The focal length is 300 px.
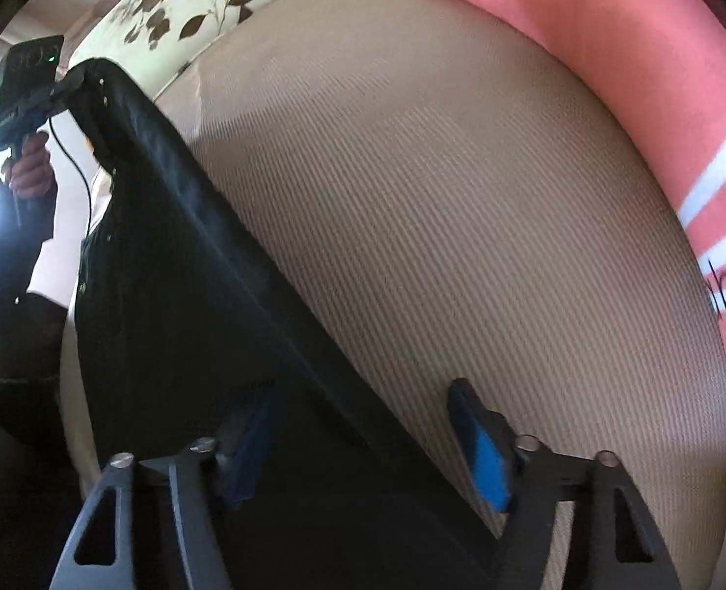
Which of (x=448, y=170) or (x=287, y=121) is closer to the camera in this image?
(x=448, y=170)

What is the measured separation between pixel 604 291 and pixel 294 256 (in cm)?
12.7

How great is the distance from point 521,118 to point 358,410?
0.460 ft

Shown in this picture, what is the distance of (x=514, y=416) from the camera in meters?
0.088

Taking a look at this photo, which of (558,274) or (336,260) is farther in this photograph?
(336,260)

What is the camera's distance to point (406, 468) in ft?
0.314

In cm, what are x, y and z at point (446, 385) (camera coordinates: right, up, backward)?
(2.9, -3.2, -9.9)

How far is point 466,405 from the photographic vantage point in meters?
0.090

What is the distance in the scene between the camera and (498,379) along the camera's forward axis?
9.3 cm

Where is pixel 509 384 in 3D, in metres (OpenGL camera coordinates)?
(0.050, -0.030, -0.091)

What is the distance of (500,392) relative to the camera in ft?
0.301

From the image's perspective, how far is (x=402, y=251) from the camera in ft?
0.369

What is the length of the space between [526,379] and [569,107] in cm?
12.4

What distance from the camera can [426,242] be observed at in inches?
4.33

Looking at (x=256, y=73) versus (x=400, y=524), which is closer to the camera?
(x=400, y=524)

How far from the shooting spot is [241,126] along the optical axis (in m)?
0.163

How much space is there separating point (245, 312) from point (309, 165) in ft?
0.249

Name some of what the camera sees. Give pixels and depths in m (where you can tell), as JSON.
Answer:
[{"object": "floral sheet", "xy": [188, 6]}, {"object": "mattress", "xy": [439, 192], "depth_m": 0.111}]
